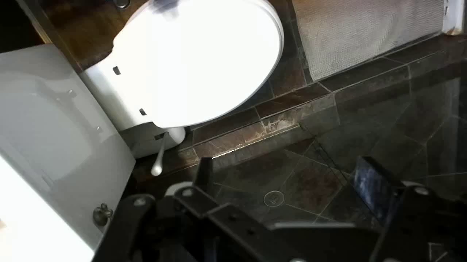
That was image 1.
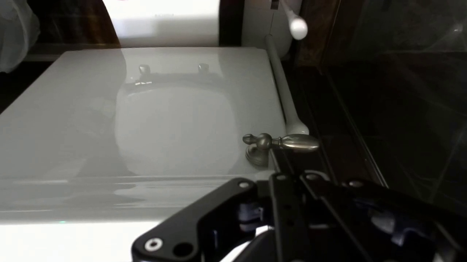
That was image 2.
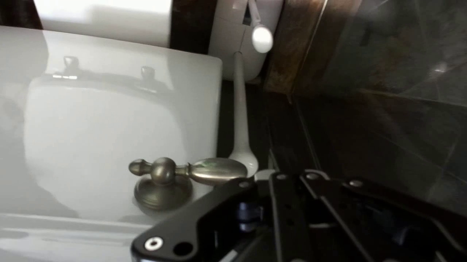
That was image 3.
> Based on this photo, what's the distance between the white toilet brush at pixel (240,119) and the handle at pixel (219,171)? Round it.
0.27 m
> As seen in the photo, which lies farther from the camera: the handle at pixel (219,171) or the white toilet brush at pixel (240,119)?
the white toilet brush
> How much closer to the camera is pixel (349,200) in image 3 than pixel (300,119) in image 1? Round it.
0.99 m
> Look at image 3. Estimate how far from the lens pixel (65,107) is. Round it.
0.27 m
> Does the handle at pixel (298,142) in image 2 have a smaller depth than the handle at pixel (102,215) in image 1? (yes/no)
yes
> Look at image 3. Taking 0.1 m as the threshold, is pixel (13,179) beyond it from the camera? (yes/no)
yes
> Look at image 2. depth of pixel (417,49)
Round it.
0.82 m
